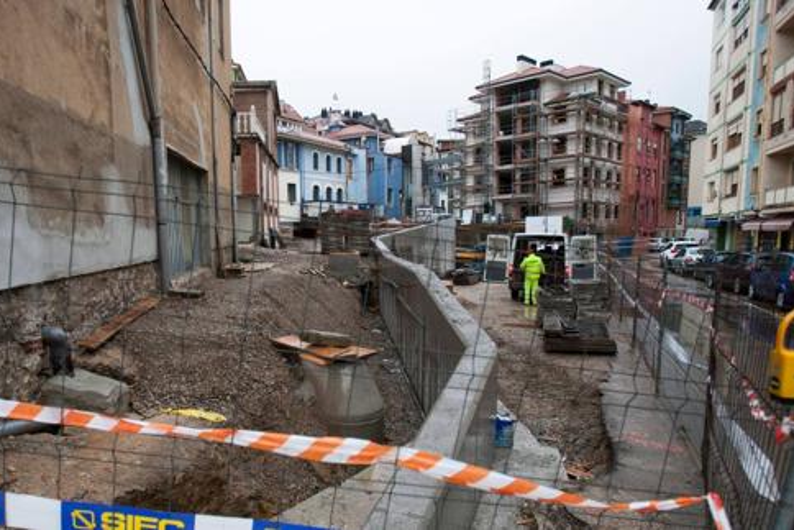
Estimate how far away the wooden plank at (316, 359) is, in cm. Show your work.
Opposite edges: (299, 354), (328, 364)
Real size: about 35.7 cm
Size in the image = sqrt((328 - 299)^2 + (364 - 354)^2) = 31 px
Focal length: about 510 px
Distance from the camera = focal length * real size / size in the image = 510 * 35.7 / 31 = 587.3 cm
